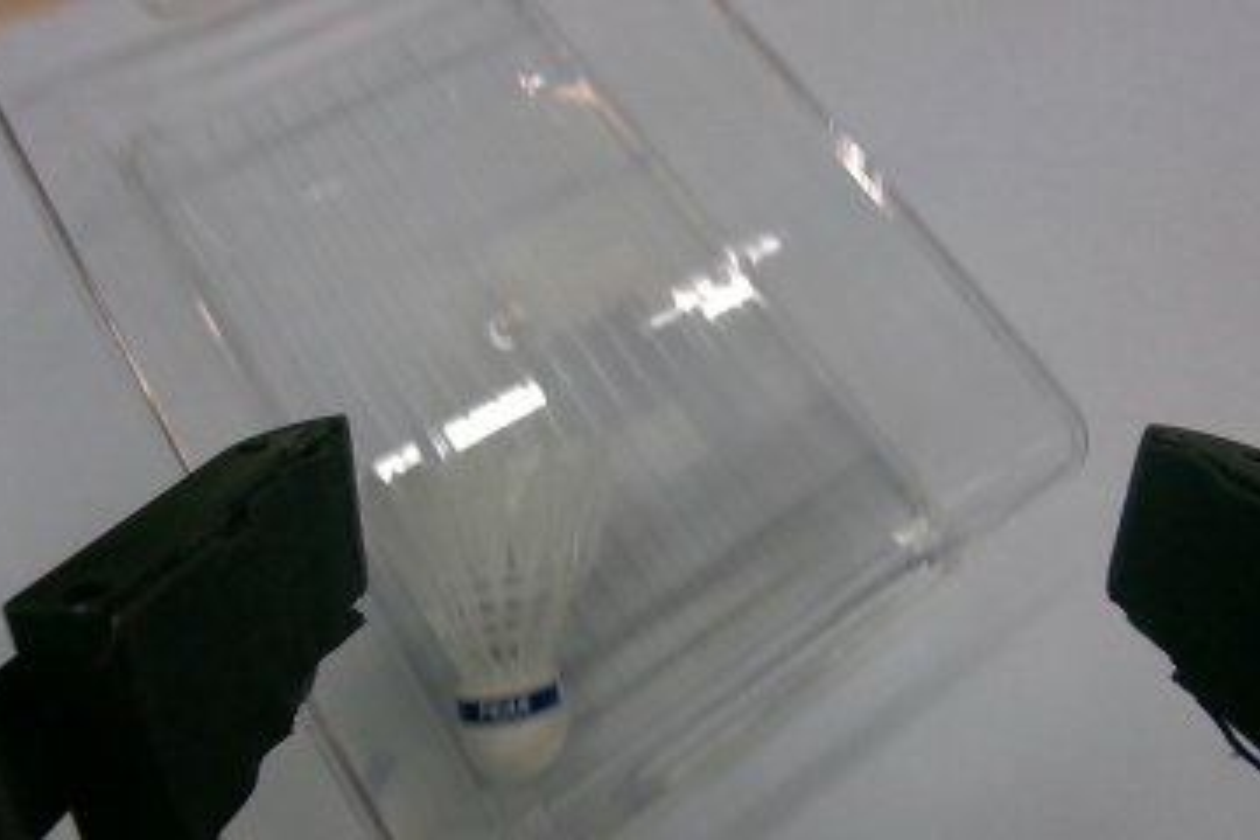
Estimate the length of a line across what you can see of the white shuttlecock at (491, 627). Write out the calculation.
Physical size ~ 8.8 cm
Edge pixels: (491, 449), (491, 775)
Size in the image = 775 - 449 = 326 px
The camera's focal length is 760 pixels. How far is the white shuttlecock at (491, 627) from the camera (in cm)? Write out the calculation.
Depth = focal length * physical size / size in the image = 760 * 8.8 / 326 = 20.5 cm
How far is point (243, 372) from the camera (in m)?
0.23
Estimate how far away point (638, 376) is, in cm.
23.5
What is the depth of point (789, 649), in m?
0.21
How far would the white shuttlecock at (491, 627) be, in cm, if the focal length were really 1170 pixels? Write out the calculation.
Depth = focal length * physical size / size in the image = 1170 * 8.8 / 326 = 31.6 cm
